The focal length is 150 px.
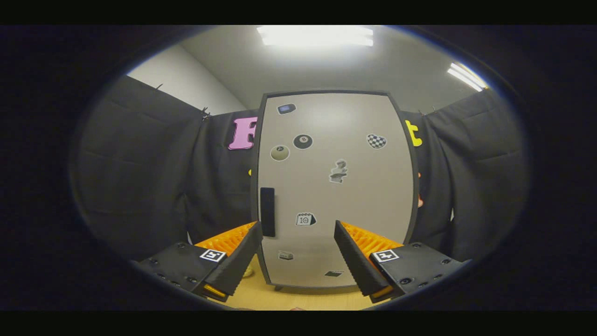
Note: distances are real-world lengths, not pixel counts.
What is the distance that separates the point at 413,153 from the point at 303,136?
26.8 centimetres

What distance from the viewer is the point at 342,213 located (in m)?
0.305

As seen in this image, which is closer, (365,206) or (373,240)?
(373,240)

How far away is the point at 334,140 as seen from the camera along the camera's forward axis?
32.0 cm

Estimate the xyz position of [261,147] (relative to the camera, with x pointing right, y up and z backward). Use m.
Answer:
(-0.075, 0.094, -0.348)

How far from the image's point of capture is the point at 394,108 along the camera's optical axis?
0.294m

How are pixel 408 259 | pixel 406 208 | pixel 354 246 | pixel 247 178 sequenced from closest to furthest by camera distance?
pixel 408 259 → pixel 354 246 → pixel 406 208 → pixel 247 178

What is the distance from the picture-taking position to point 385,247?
0.294 feet

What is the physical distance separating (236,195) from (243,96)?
222.6 centimetres

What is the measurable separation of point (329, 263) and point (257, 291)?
1.277 ft

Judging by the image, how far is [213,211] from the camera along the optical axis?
0.947 meters

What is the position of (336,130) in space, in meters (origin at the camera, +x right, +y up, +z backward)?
(0.099, 0.135, -0.321)

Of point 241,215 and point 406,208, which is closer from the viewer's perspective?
point 406,208

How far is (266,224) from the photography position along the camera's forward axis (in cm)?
32.4

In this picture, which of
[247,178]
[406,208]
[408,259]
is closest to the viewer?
[408,259]

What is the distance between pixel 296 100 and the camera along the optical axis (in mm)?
352

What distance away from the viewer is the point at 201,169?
3.125 ft

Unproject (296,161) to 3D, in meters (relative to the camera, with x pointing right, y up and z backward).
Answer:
(0.006, 0.053, -0.330)

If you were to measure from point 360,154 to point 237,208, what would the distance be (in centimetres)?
83.5

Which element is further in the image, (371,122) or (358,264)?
(371,122)

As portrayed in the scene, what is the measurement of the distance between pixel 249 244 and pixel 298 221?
21.1 centimetres

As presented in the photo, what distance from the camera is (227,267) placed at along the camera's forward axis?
7.2 cm

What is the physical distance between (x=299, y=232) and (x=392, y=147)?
303 millimetres
